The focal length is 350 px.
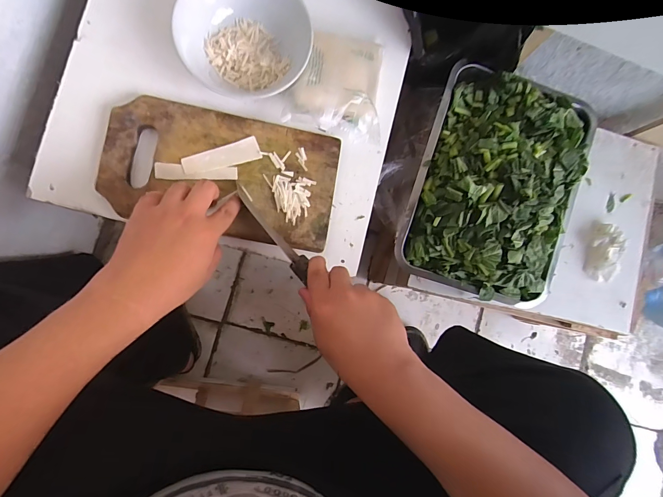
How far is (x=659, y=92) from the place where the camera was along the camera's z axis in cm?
56.8

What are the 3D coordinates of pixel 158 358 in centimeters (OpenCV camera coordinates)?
(-30.4, 19.3, 61.1)

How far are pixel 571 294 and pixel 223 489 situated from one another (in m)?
0.60

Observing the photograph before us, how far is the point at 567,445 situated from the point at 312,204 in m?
0.46

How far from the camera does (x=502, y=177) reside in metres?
0.49

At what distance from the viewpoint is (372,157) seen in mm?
481

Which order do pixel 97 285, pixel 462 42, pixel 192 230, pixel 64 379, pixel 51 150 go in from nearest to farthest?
pixel 64 379 < pixel 97 285 < pixel 192 230 < pixel 51 150 < pixel 462 42

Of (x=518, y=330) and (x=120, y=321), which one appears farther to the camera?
(x=518, y=330)

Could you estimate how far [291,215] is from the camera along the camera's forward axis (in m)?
0.45

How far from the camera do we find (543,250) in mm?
516

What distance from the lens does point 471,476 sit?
12.27 inches

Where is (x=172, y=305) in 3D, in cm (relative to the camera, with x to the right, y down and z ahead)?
(-15.1, 5.4, 33.1)

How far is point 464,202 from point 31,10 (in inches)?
24.09

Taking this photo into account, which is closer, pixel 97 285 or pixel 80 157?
pixel 97 285

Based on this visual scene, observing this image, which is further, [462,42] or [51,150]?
[462,42]

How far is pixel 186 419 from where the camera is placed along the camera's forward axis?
0.60 m

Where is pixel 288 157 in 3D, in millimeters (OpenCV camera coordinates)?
(-55, -118, 450)

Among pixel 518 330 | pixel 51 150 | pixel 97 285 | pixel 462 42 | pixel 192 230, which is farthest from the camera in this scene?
pixel 518 330

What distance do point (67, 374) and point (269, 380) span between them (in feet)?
1.76

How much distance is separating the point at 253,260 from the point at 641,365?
1.01m

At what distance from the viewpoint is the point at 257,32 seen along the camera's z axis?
0.45m

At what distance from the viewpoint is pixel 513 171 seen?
491 millimetres

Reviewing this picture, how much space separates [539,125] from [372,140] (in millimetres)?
263
